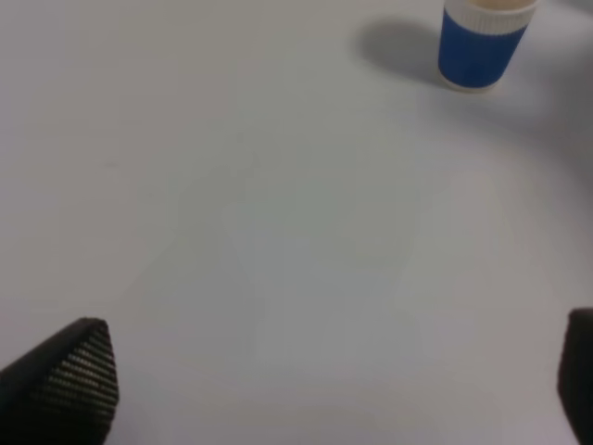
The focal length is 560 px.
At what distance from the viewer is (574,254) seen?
377 millimetres

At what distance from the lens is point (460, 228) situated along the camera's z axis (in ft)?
1.282

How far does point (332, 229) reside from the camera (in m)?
0.390

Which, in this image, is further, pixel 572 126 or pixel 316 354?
pixel 572 126

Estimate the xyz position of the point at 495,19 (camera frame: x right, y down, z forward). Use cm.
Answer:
(14.6, -14.6, 41.7)

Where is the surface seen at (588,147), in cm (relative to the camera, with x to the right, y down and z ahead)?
(22.8, -5.6, 44.3)

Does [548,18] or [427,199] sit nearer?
[427,199]

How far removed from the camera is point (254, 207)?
1.321 feet

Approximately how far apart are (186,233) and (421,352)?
0.172m

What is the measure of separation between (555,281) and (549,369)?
64 millimetres

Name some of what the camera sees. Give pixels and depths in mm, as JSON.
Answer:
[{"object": "blue-and-white cup", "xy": [481, 46], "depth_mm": 441}]

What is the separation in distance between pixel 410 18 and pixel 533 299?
0.324 meters

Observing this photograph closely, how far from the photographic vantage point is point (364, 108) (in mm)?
474

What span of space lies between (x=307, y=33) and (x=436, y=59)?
0.410 ft

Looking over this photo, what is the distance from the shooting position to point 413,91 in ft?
1.601

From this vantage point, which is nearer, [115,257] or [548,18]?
[115,257]

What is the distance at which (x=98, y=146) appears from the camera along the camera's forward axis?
443 mm

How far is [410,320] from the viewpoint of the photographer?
1.129 feet
